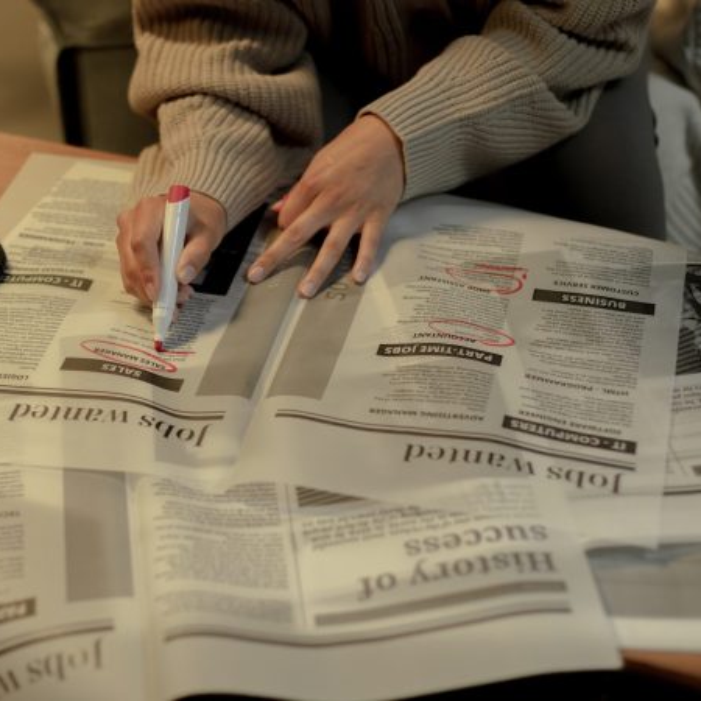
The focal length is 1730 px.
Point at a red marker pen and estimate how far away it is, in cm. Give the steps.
Pixel: (170, 260)
Edges: (159, 351), (179, 186)
Size in the image = √((179 - 159)² + (351 - 186)²) = 166 px
Physical size ≈ 11.9 cm
Depth = focal length · physical size / size in the image = 1730 · 11.9 / 166 = 124.0 cm
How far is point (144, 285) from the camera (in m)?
1.234
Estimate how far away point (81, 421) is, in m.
1.134
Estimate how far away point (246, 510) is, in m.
1.073
